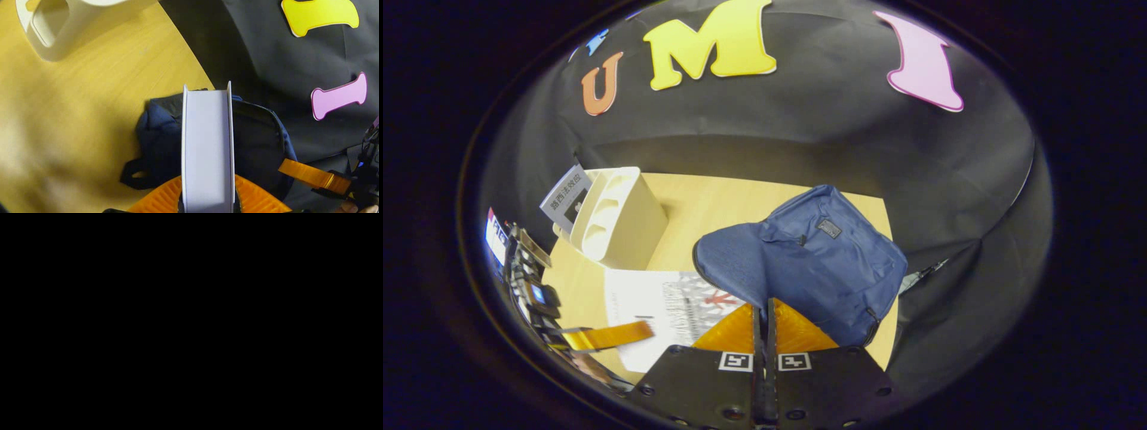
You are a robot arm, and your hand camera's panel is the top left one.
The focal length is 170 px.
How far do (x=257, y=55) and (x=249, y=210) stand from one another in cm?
49.5

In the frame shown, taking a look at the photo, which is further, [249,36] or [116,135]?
[249,36]

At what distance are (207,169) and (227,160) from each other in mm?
17

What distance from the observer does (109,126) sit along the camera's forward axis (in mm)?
235

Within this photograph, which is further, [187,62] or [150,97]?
[187,62]

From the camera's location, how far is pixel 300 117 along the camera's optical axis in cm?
57.9

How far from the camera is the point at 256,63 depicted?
47.8cm

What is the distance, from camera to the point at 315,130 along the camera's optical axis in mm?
594

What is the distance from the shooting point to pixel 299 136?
65.0cm

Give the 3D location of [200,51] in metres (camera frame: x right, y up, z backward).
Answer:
(0.032, 0.207, -0.505)

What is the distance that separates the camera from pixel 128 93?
0.282 metres

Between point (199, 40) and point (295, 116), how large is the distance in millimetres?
527

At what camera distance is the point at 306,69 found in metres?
0.439

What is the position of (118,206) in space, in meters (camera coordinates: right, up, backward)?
(-0.122, -0.180, -0.195)

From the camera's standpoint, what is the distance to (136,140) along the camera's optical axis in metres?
0.274

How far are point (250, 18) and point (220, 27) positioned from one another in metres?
0.096

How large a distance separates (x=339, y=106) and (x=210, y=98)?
695 mm

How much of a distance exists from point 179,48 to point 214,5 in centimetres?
18.6

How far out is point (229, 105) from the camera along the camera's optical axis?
0.134 metres

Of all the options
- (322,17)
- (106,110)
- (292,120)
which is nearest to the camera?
(106,110)

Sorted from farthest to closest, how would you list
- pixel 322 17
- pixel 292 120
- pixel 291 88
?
1. pixel 292 120
2. pixel 291 88
3. pixel 322 17

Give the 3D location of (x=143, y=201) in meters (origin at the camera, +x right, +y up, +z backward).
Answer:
(-0.035, -0.075, -0.093)

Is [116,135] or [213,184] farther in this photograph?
[116,135]
